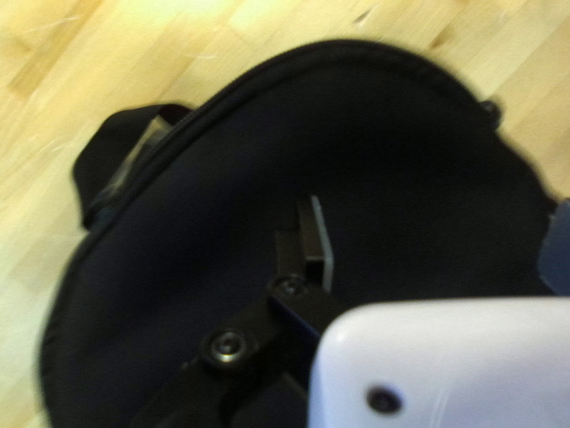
Operator: What's the depth to the spot at pixel (x=236, y=391), in meters? Digits only.
Robot: 0.097
Operator: In terms of distance from the camera, does the spot at pixel (x=415, y=390) exceed the spot at pixel (x=52, y=245)? Reply YES or NO.
Robot: NO
Operator: Now find how far the spot at pixel (x=238, y=116) is from the spot at pixel (x=415, y=390). Measure in meters. Digits only.
Robot: 0.139
Operator: From the camera, how far is the spot at pixel (x=386, y=347), in meters? Digits only.
Robot: 0.082
